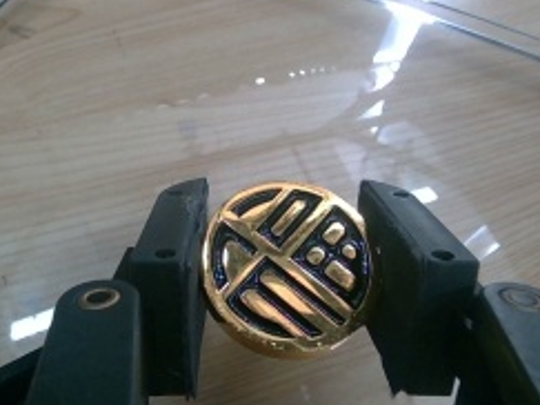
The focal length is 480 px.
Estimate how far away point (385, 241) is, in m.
0.09
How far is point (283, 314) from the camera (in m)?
0.09
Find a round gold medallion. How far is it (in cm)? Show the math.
Location: (285, 250)
Opposite edges: (287, 183), (287, 354)
Size in pixels = 354 - 183 = 171 px
Real size ≈ 3.4 cm
Distance = focal length × real size / size in pixels = 480 × 3.4 / 171 = 9.5 cm
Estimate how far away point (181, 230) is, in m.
0.08
